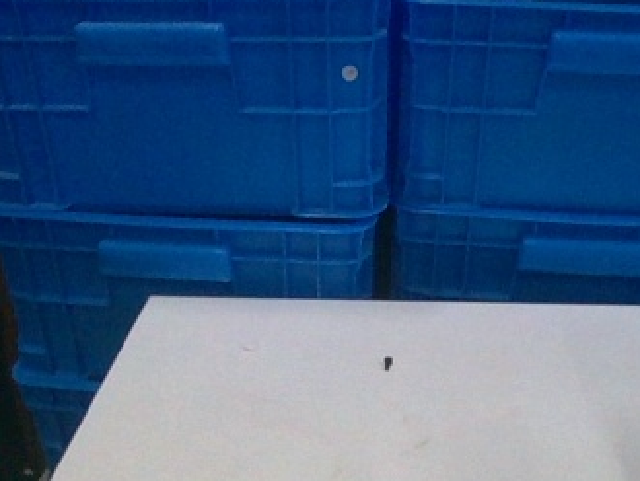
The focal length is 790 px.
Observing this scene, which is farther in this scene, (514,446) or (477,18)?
(477,18)

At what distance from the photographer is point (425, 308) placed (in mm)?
582

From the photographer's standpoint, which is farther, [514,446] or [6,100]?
[6,100]

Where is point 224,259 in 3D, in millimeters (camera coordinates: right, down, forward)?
(-71, 16, 598)

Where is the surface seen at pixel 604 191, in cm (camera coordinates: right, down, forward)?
(21.7, -3.7, 59.9)

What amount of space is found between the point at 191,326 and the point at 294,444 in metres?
0.15

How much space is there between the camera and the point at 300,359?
20.70 inches

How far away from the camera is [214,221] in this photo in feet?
1.97

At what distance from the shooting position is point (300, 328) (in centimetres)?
56.0

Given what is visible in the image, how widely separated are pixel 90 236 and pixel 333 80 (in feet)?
0.73

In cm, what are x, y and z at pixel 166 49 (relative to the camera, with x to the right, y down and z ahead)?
(-10.1, -12.5, 54.5)

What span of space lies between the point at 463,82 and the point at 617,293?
0.21 metres

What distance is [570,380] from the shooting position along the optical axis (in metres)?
0.50

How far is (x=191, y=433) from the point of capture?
1.507 ft

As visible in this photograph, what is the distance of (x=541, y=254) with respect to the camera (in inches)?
24.09

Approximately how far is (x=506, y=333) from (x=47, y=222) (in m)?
0.36

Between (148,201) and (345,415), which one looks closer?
(345,415)

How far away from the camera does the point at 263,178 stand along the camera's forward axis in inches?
23.10

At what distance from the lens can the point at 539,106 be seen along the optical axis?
0.58 meters

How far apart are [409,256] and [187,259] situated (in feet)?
0.59

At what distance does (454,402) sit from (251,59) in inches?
10.47
